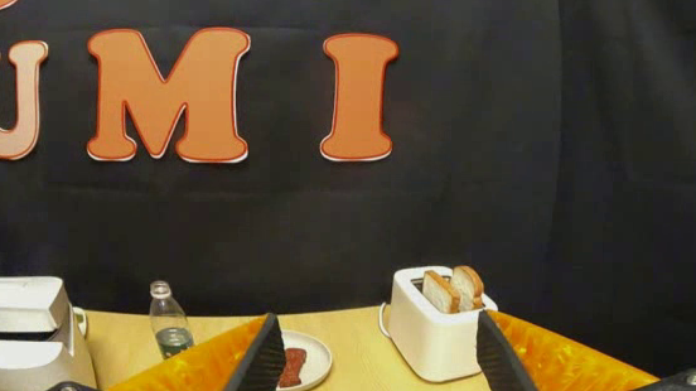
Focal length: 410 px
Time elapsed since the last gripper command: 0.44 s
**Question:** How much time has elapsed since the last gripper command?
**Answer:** The elapsed time since the last gripper command is 0.44 s.

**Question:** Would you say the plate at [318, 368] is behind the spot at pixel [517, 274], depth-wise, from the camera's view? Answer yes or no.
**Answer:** No

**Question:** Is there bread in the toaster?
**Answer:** Yes, there is.

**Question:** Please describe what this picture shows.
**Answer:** The picture shows a wooden table with a toaster holding slices of bread, a plate with a reddish-brown item, a bottle and another white appliance, in front of a black curtain with large orange letters, with two orange gripper fingers in the foreground.

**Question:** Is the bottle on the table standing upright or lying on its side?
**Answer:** Standing upright.

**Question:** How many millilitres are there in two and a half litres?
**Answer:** 2,500 millilitres.

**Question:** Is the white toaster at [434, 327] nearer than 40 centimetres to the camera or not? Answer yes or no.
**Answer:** No

